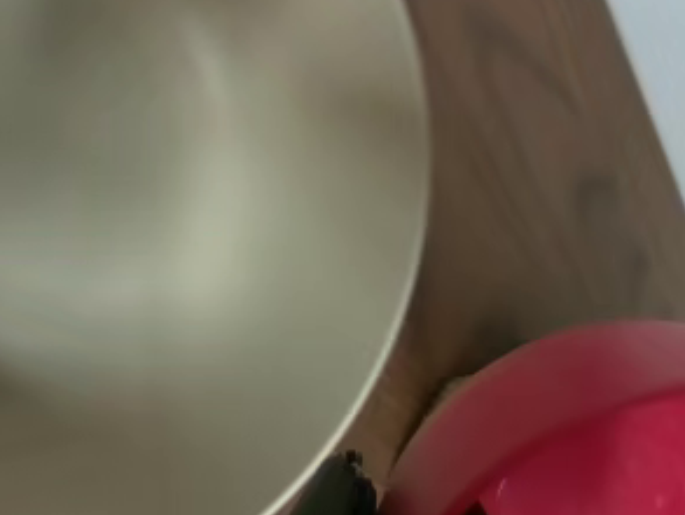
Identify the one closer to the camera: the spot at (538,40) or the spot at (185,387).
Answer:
The spot at (185,387).
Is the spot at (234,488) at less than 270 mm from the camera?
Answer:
Yep.
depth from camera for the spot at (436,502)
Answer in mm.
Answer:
Approximately 73 mm.
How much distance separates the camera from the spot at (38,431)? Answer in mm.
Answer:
Approximately 187 mm.
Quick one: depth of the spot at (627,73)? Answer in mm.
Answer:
Approximately 466 mm.
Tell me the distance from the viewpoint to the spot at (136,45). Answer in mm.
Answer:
Approximately 202 mm.
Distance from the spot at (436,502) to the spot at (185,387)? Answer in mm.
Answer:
Approximately 140 mm.
